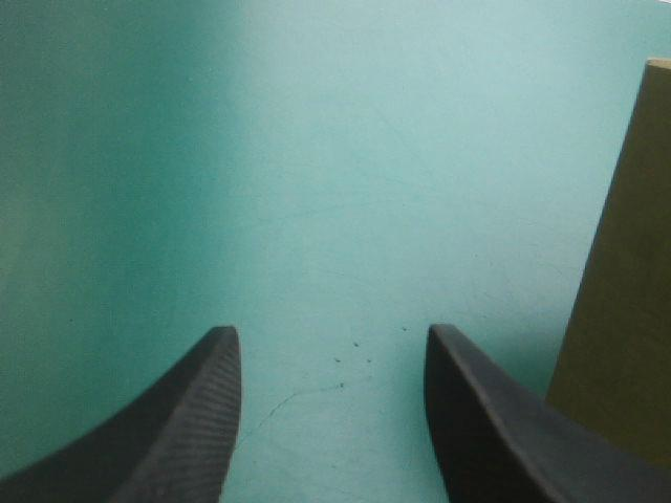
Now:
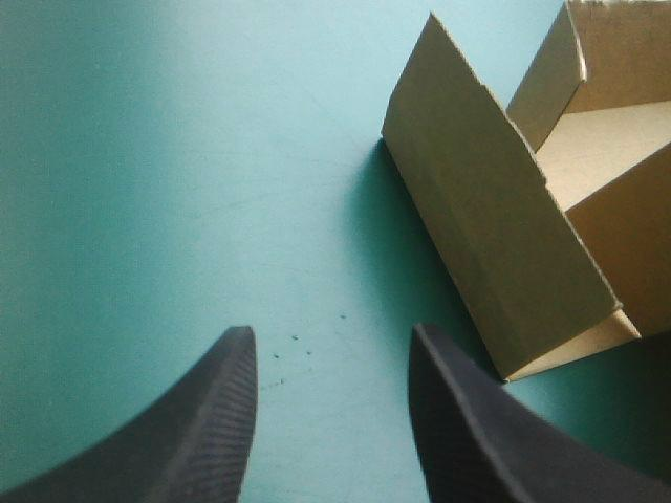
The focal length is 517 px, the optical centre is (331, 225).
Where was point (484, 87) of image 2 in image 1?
moved
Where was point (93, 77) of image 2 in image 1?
[182, 91]
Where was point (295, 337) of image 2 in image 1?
[356, 344]
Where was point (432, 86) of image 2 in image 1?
moved
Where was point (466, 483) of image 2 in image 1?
on the gripper
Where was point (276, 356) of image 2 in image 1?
[337, 361]
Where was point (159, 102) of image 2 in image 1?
[239, 116]
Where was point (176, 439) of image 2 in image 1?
on the gripper
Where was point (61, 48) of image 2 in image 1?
[155, 64]
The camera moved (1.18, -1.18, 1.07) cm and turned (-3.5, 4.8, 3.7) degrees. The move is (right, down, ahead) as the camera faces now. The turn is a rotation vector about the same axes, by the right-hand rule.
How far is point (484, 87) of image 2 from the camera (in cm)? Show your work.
Same point in image 1: it moved, so can't triangulate
Estimated depth: about 24.0 cm
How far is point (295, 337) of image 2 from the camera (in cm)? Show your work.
Same point in image 1: (356, 344)
Lens distortion: small
Corrected for the turn = (356, 344) rotated by (3.5, -4.8, -3.7) degrees = (319, 311)
Shift in y = 311 - 337 = -26 px
Pixels from centre = 311 - 225 = 86 px
Depth = (focal length * move down - pixels from centre * move ahead) / shift = (517 * (-1.18) - 86 * 1.07) / (-26) = (-610.06 - 92.02) / (-26) = -702.08 / (-26) = 27.0 cm
